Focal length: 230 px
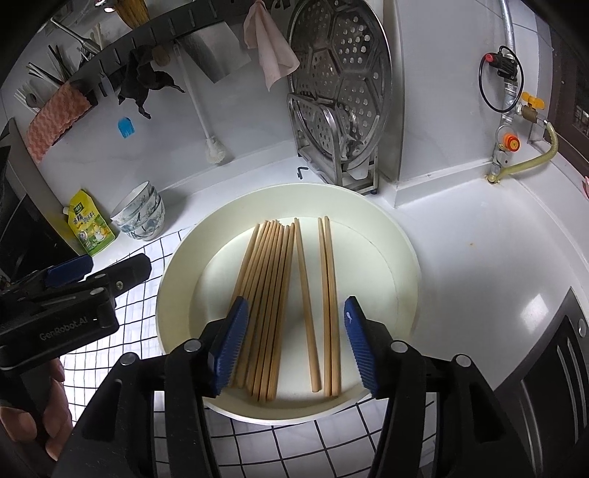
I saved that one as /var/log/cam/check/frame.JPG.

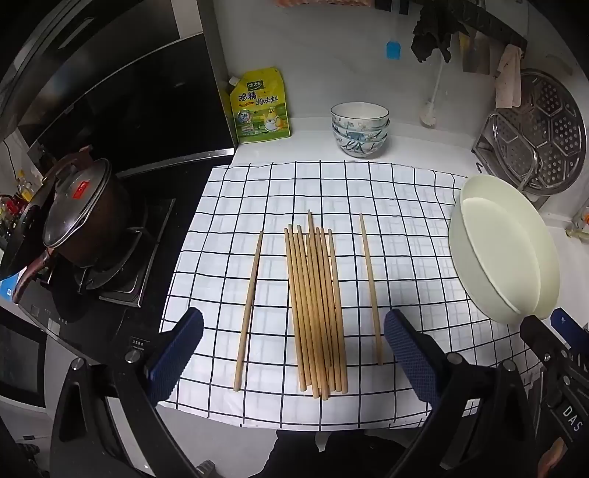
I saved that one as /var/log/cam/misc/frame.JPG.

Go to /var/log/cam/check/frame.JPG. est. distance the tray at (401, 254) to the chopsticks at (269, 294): 16 centimeters
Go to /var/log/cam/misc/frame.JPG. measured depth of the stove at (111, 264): 30 centimeters
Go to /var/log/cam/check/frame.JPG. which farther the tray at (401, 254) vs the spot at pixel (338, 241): The spot at pixel (338, 241)
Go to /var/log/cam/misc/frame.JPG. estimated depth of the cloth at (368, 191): 39 centimeters
